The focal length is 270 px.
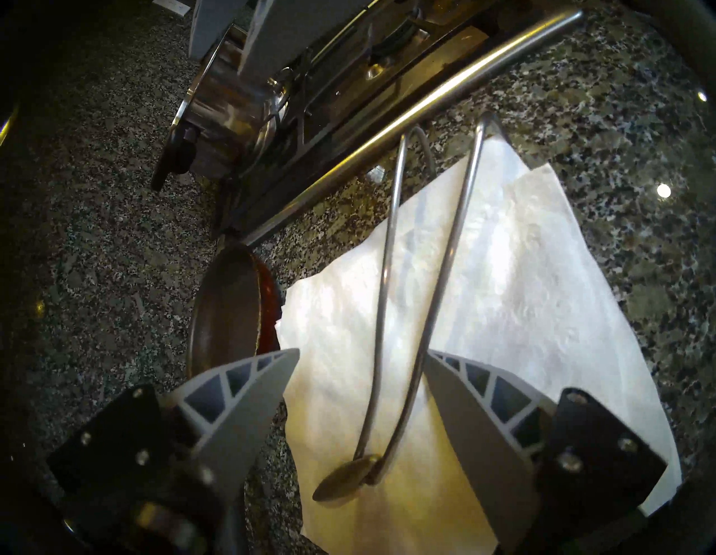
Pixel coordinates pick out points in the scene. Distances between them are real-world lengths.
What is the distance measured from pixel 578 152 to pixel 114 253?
531 millimetres

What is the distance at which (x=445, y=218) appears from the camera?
11.5 centimetres

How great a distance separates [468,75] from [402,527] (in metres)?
0.274

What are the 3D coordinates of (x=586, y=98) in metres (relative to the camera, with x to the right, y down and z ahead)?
(0.132, -0.104, 0.124)

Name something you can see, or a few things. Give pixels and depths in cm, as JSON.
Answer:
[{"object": "top napkin", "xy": [502, 302], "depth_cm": 9.5}]

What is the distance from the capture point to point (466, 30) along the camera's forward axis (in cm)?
17.5

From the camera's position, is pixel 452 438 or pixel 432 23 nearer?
pixel 452 438

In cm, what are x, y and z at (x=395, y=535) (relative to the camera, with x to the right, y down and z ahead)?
(1.6, 11.2, 10.1)

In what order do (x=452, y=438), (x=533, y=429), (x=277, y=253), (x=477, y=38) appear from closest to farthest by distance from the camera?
(x=533, y=429)
(x=452, y=438)
(x=477, y=38)
(x=277, y=253)

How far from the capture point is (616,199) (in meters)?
0.110

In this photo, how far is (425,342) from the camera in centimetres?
11.3

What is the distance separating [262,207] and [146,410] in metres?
0.307

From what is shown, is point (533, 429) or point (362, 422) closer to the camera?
point (533, 429)

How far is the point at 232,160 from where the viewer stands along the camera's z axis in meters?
0.325

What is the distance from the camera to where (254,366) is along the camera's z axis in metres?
0.093

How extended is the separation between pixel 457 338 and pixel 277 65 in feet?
0.364

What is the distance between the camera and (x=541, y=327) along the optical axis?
0.084 meters

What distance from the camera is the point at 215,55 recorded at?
225 mm
